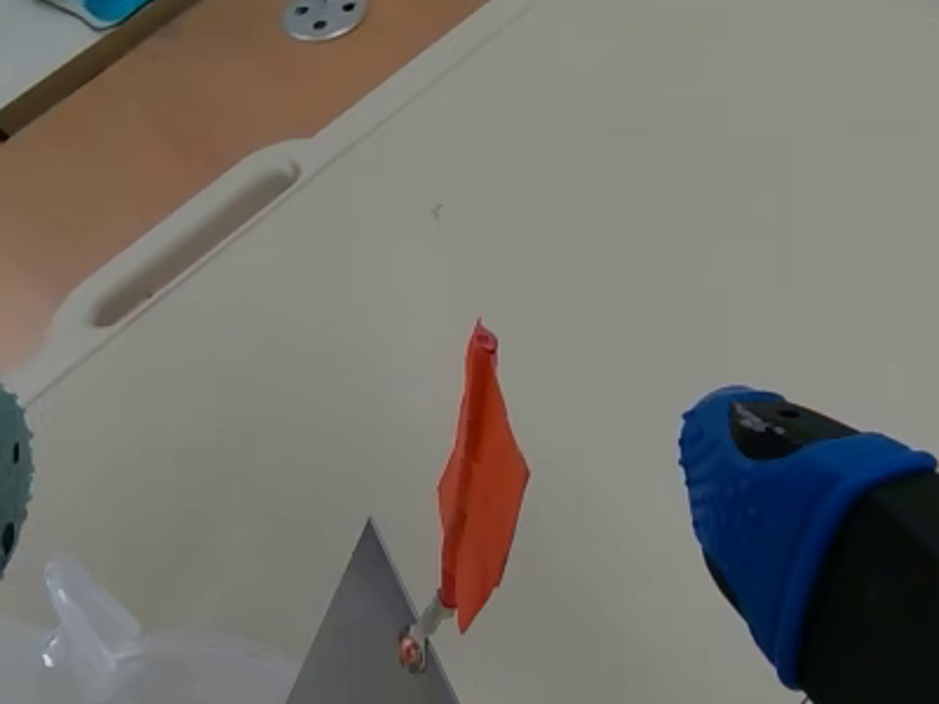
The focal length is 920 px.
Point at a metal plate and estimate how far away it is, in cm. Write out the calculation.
Position in the image: (315, 19)
Edges: (282, 23), (367, 5)
Size in pixels = √((367 − 282)² + (23 − 5)²) = 87 px
True size ≈ 7.6 cm
Distance = focal length × true size / size in pixels = 920 × 7.6 / 87 = 80.4 cm
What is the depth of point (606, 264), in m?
0.327
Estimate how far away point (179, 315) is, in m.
0.345
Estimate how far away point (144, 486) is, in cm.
31.1
